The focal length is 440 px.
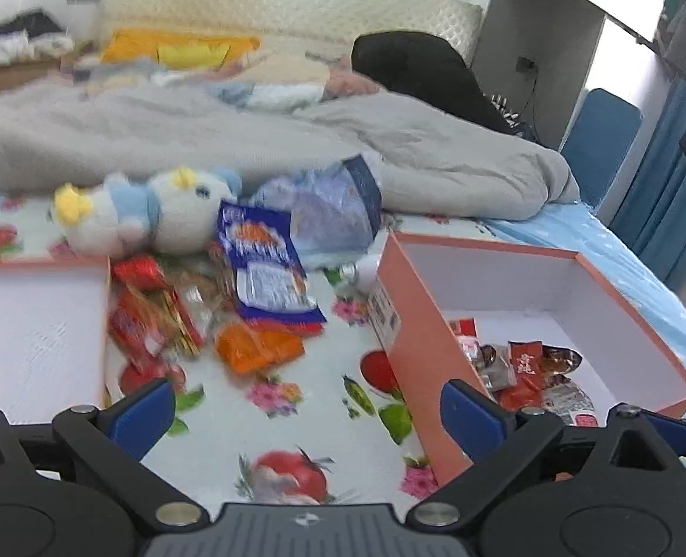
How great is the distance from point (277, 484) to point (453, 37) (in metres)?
2.21

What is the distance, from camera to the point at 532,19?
1920 millimetres

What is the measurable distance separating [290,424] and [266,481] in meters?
0.07

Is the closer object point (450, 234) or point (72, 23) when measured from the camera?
point (450, 234)

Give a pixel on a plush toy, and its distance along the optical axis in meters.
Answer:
(146, 207), 0.509 meters

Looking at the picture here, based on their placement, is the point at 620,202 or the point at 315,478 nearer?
the point at 315,478

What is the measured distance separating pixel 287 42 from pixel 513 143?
1.25 m

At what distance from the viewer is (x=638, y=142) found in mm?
2046

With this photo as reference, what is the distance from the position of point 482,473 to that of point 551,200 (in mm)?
1151

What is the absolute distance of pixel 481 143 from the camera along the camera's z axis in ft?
3.41

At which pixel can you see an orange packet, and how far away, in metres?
[259, 348], 0.446 metres

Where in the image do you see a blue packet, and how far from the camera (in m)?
(266, 272), 0.526 m

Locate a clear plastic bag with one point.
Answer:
(328,207)

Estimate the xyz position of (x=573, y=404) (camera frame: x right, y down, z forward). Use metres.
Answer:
(0.271, 0.145, 0.446)

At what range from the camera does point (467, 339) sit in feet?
1.69

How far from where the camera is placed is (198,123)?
31.27 inches

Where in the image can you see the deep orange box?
(685, 383)

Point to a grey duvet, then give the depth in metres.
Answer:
(193, 137), 0.724 metres

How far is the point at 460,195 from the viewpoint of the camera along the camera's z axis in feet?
2.78

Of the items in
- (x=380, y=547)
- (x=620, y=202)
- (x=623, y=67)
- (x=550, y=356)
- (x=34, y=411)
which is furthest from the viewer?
(x=620, y=202)

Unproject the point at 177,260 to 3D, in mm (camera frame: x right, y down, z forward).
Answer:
(-221, -24, 556)

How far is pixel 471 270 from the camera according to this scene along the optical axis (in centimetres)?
58.0

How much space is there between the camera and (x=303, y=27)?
177.1 cm
